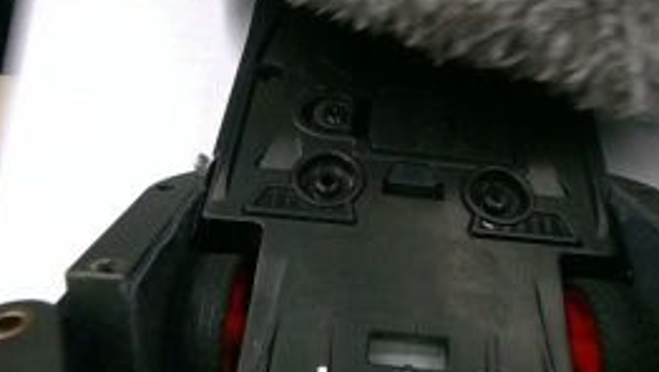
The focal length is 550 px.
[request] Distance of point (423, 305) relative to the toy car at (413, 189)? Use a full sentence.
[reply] Measured in 3D, the distance from the toy car at (413, 189) to point (423, 305) is 1.7 cm.
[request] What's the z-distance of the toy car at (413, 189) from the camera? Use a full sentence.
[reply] Judging by eye, the toy car at (413, 189) is 7.7 cm from the camera.
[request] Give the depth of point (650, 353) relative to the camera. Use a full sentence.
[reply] The image puts point (650, 353) at a depth of 6.8 cm.
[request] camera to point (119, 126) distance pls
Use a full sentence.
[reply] Along the camera's viewing axis, point (119, 126) is 14.7 cm out.
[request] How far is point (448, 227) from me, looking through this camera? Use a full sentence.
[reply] Relative to the camera, point (448, 227) sits at a depth of 7.4 cm.
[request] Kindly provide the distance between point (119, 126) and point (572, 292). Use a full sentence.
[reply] Taking depth into account, point (119, 126) and point (572, 292) are 11.9 cm apart.
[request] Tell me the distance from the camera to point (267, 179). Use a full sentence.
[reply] Relative to the camera, point (267, 179) sits at a depth of 7.9 cm.
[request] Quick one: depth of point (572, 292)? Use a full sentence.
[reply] Along the camera's viewing axis, point (572, 292) is 7.3 cm out.
